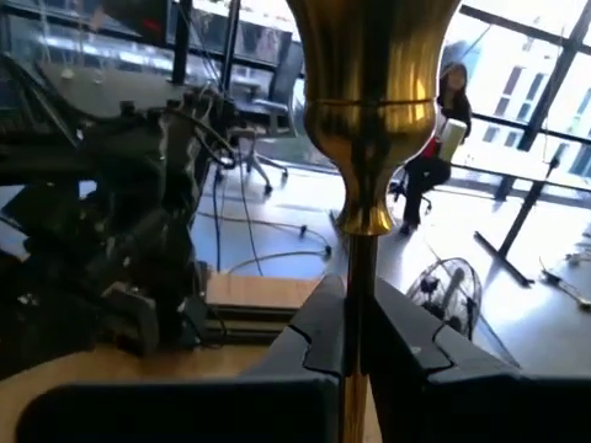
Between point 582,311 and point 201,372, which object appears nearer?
point 201,372

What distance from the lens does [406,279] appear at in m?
2.564

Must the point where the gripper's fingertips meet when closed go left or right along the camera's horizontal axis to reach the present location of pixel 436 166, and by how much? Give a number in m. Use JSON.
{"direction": "right", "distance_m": 0.855}

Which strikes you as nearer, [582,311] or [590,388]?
[590,388]

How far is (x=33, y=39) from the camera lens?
8.983 ft

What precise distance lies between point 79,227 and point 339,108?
0.272 metres

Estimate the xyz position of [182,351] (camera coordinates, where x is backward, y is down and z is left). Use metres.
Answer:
(-0.607, 0.194, 0.168)

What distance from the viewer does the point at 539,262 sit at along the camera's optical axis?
10.391 ft

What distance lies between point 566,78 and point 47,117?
4377 mm

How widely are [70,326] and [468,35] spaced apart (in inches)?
150.78

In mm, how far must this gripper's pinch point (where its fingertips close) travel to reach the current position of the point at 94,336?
273

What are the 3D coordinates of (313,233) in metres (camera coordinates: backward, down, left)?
(-2.747, 0.080, -0.127)

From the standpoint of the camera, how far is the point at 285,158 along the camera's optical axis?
3.520m

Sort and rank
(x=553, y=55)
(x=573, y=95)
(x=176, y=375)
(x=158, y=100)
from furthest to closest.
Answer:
(x=573, y=95)
(x=553, y=55)
(x=158, y=100)
(x=176, y=375)

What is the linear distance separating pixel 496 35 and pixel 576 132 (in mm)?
1560

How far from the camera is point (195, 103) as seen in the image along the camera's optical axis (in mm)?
521

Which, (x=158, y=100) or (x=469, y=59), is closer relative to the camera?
(x=158, y=100)

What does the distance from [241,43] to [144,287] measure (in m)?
2.793

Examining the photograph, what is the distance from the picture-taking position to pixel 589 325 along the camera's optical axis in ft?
8.307

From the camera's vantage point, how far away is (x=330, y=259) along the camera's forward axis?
2.520m

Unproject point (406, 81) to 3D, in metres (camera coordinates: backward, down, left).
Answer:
(-0.075, -0.027, -0.021)

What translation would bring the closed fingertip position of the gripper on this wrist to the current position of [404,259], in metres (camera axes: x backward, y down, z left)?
(-2.674, 0.246, -0.755)

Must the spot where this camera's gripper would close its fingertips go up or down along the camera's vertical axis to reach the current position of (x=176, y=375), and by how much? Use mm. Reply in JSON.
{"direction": "down", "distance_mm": 197}

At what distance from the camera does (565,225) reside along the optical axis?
13.396 ft

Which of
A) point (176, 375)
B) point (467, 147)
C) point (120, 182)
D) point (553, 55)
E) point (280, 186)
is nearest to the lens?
point (120, 182)

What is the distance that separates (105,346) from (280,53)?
2864 millimetres

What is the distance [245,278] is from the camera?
0.776 m
